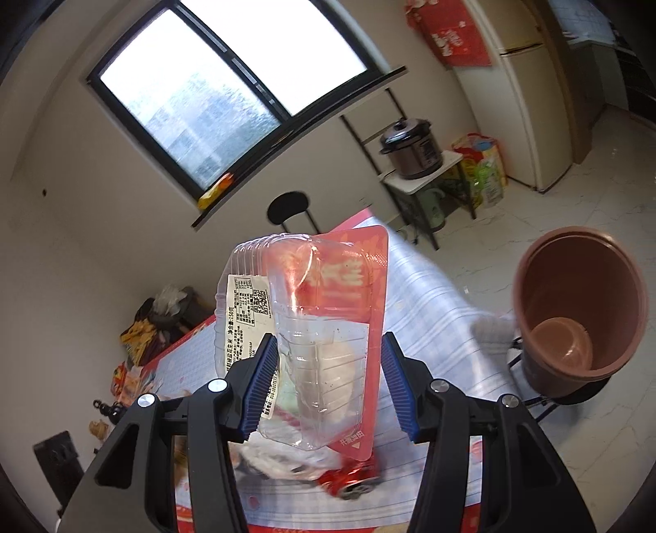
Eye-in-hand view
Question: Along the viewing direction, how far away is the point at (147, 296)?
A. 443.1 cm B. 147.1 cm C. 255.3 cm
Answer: B.

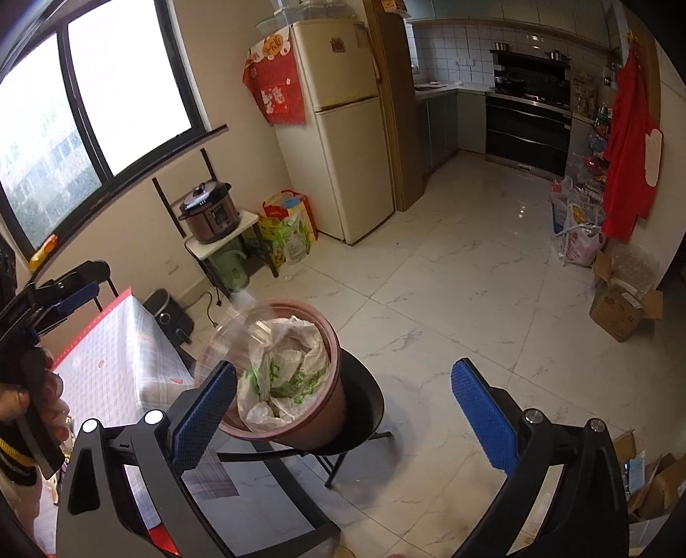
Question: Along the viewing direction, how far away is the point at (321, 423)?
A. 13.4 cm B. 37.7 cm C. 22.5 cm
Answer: B.

